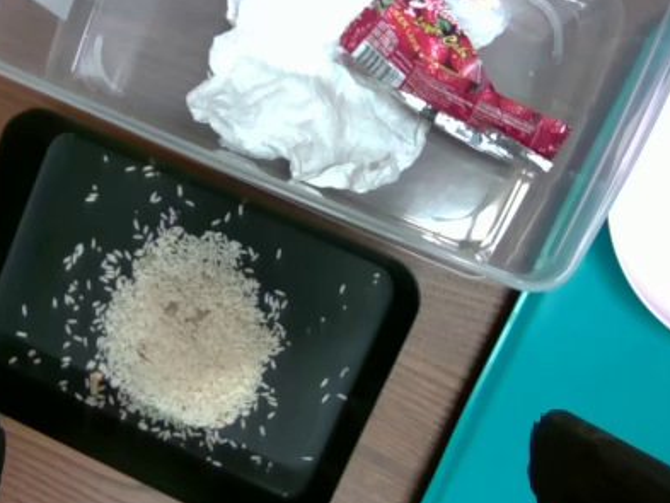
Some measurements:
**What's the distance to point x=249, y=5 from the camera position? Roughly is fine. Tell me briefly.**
Point x=249, y=5 lies at roughly 0.32 m from the camera.

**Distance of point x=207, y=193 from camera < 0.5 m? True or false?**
True.

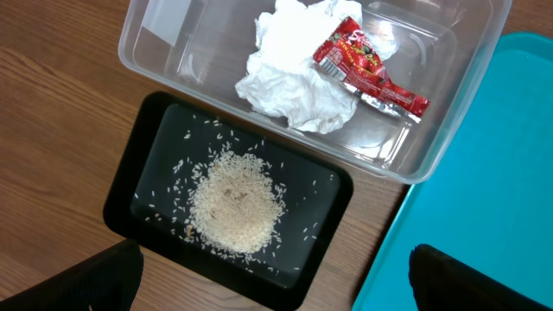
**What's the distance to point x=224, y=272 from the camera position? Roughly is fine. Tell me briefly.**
Point x=224, y=272 lies at roughly 0.37 m from the camera.

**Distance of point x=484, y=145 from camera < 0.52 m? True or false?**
True.

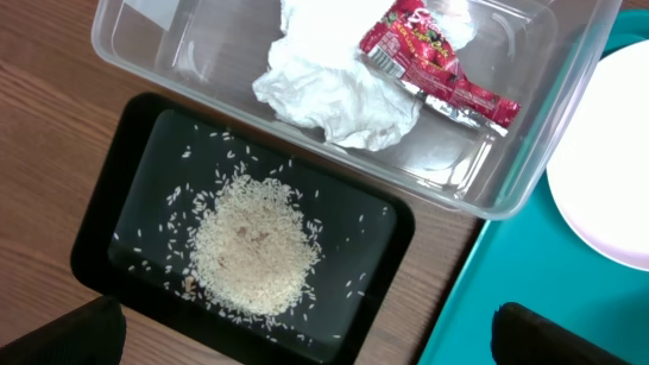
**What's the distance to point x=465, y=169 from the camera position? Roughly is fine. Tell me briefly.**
Point x=465, y=169 lies at roughly 0.35 m from the camera.

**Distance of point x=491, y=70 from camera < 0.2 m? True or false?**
False.

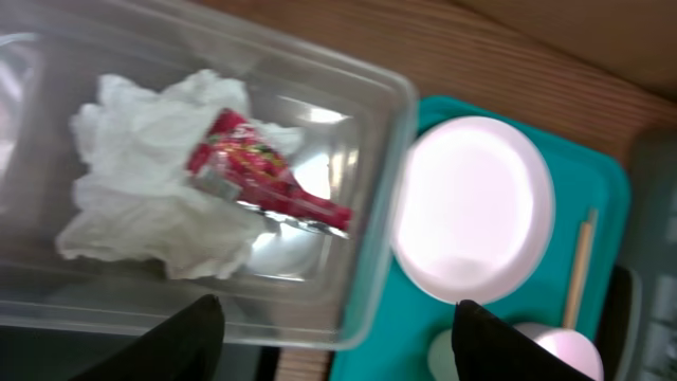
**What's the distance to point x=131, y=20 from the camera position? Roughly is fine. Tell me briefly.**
Point x=131, y=20 lies at roughly 0.26 m from the camera.

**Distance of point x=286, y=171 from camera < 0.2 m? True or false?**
False.

